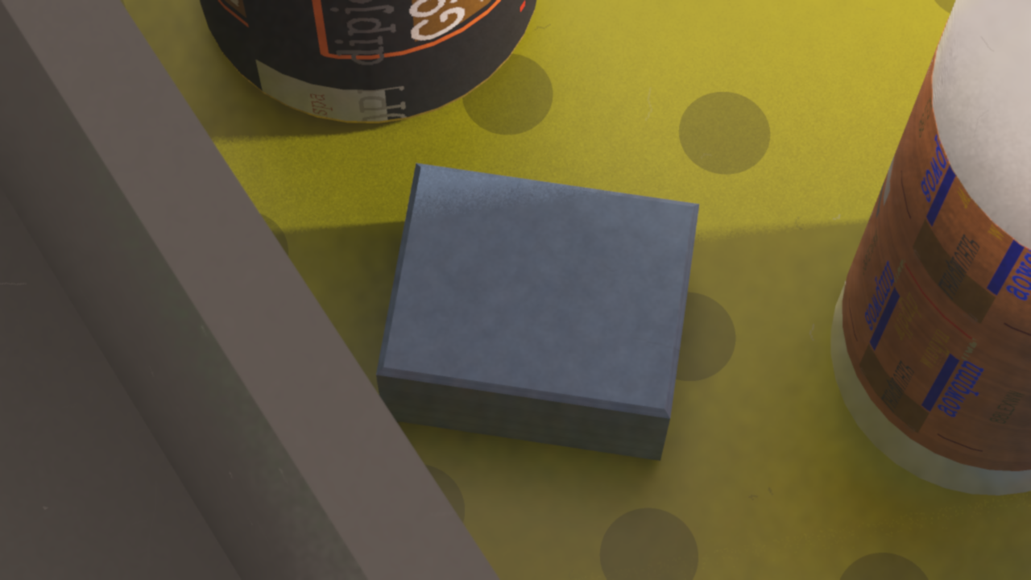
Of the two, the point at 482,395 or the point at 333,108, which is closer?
the point at 482,395

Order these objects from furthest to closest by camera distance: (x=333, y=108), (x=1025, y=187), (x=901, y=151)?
(x=333, y=108) > (x=901, y=151) > (x=1025, y=187)

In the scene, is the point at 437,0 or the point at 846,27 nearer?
the point at 437,0

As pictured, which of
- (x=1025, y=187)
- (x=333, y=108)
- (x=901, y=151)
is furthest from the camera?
(x=333, y=108)

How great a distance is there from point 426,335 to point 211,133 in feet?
0.232

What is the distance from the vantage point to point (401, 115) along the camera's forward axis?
16.34 inches

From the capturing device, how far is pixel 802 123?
1.384ft

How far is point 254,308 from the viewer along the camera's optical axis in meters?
0.172

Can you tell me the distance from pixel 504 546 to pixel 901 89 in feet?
0.386

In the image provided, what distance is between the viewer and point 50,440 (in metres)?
0.394

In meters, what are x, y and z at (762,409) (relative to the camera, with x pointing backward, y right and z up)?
(-0.401, 0.044, -0.022)

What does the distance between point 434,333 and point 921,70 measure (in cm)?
11.5

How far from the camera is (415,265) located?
382 millimetres

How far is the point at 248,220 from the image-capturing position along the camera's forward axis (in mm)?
174

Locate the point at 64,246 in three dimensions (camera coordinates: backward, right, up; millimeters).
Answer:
(-310, -63, 6)

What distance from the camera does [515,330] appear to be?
0.378 meters

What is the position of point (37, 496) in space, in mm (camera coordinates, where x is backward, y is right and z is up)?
(-391, -84, -36)

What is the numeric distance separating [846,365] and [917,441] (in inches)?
0.76

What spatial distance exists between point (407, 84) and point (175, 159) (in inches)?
9.02

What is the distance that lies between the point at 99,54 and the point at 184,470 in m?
0.181

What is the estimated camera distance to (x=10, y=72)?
0.219m

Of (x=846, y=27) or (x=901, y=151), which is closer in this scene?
(x=901, y=151)

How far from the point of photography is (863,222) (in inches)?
16.31
